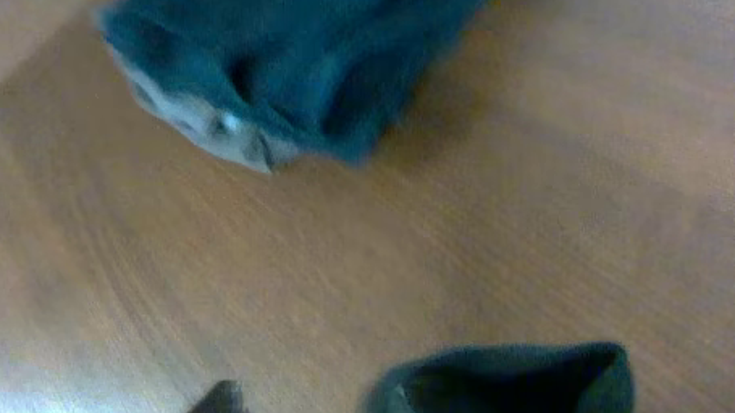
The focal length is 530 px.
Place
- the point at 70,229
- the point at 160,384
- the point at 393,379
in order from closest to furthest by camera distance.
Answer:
the point at 393,379 < the point at 160,384 < the point at 70,229

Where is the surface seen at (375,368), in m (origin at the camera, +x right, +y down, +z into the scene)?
(0.004, 0.086, 0.278)

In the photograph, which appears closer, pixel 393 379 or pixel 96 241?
pixel 393 379

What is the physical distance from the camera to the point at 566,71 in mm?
344

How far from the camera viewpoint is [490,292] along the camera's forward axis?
0.283 metres

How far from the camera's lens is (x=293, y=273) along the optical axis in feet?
1.058

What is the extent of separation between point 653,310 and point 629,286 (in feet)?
0.049

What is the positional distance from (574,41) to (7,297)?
45.4cm

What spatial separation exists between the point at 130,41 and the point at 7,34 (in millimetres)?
278

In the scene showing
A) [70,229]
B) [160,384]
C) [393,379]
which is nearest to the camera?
[393,379]

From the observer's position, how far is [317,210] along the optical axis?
0.342 m

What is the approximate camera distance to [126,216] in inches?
15.35

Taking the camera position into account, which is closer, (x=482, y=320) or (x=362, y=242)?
(x=482, y=320)

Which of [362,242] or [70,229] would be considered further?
[70,229]

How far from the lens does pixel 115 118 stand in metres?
0.459

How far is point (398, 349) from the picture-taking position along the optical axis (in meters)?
0.280

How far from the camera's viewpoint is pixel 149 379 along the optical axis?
311mm

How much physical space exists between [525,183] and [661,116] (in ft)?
0.268

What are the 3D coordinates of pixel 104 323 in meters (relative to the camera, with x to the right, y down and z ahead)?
(-0.182, 0.081, 0.343)

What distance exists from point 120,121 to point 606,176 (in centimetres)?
39.0

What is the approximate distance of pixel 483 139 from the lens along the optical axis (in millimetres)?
334

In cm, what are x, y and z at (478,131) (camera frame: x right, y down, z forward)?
(6.9, -4.7, 33.9)

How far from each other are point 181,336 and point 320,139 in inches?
5.99
